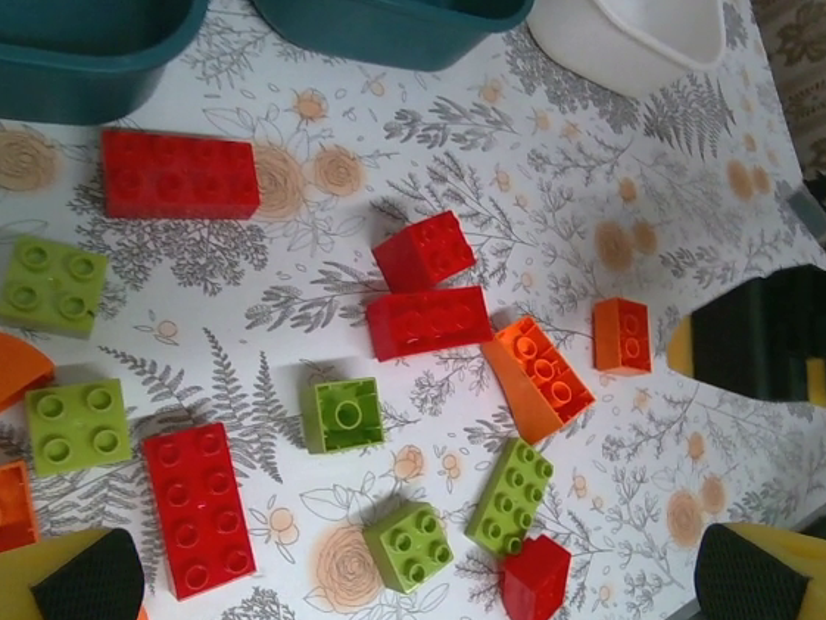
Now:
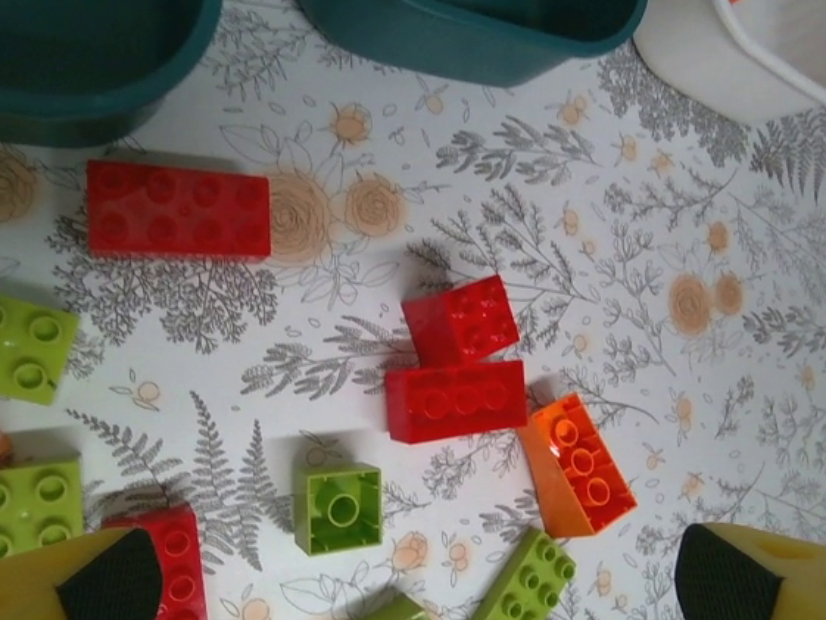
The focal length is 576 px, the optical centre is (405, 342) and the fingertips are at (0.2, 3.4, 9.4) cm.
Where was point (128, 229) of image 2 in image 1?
[141, 185]
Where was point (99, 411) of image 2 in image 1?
[127, 347]
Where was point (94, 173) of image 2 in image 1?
[109, 139]
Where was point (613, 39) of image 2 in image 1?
[515, 17]
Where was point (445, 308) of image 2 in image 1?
[411, 239]
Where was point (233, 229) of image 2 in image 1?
[228, 183]
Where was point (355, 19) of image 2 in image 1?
[306, 12]
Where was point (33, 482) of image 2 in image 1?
[84, 394]
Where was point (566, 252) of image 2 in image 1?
[503, 205]
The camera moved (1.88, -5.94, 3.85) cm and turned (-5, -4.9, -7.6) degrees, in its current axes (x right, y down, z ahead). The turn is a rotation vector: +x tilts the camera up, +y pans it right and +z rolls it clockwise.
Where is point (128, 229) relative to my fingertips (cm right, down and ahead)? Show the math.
Same point in image 1: (141, 185)
Lens distortion: small
With the camera's turn undone = (141, 185) rotated by (5, 4.9, 7.6) degrees = (217, 105)
Shift in y = 105 − 229 = -124 px
Pixels from centre = 105 − 342 = -237 px
Depth = (focal length × move down − pixels from centre × move ahead) ÷ shift = (576 × (-5.94) − (-237) × 3.85) ÷ (-124) = (-3421.44 − (-912.45)) ÷ (-124) = -2508.99 ÷ (-124) = 20.2 cm
Right of the camera = (x − centre x) × depth ÷ focal length = (128 − 405) × 20.2 ÷ 576 = -9.7 cm
Down from the camera = (y − centre y) × depth ÷ focal length = (229 − 342) × 20.2 ÷ 576 = -4.0 cm
From the fingertips = (right, down, depth) − fingertips = (-9.7, -4.0, 20.2) − (0.2, 3.4, 9.4) = (-9.9, -7.4, 10.8) cm
Between the fingers? no
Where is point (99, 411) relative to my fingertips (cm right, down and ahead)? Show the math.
Same point in image 1: (127, 347)
Lens distortion: small
With the camera's turn undone = (127, 347) rotated by (5, 4.9, 7.6) degrees = (189, 265)
Shift in y = 265 − 411 = -146 px
Pixels from centre = 265 − 342 = -77 px
Depth = (focal length × move down − pixels from centre × move ahead) ÷ shift = (576 × (-5.94) − (-77) × 3.85) ÷ (-146) = (-3421.44 − (-296.45)) ÷ (-146) = -3124.99 ÷ (-146) = 21.4 cm
Right of the camera = (x − centre x) × depth ÷ focal length = (99 − 405) × 21.4 ÷ 576 = -11.4 cm
Down from the camera = (y − centre y) × depth ÷ focal length = (411 − 342) × 21.4 ÷ 576 = 2.6 cm
From the fingertips = (right, down, depth) − fingertips = (-11.4, 2.6, 21.4) − (0.2, 3.4, 9.4) = (-11.6, -0.8, 12.0) cm
Between the fingers? no
